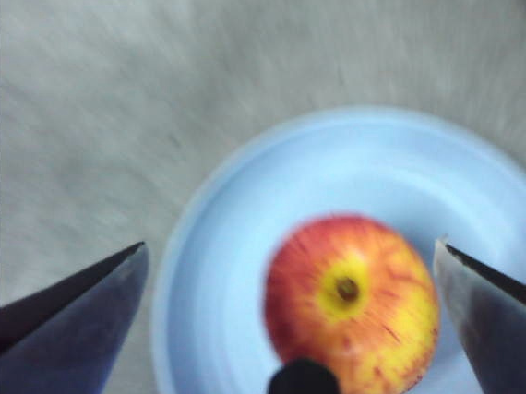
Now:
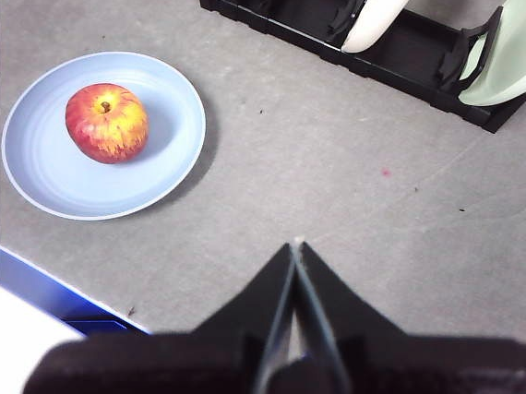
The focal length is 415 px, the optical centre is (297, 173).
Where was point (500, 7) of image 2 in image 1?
out of view
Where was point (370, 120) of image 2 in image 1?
out of view
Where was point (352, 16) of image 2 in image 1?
out of view
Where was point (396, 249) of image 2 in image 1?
out of view
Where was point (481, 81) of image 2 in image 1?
out of view
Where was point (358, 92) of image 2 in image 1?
out of view
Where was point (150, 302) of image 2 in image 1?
out of view
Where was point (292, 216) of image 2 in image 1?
out of view
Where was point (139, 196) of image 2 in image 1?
out of view
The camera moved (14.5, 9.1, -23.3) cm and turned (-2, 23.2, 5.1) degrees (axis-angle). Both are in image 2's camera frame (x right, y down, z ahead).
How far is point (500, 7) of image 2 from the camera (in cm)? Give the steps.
Same point in image 1: out of view, so can't triangulate
Depth by eye ≈ 49.1 cm
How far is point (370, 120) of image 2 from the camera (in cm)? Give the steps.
Same point in image 1: out of view, so can't triangulate
Depth by eye ≈ 49.4 cm
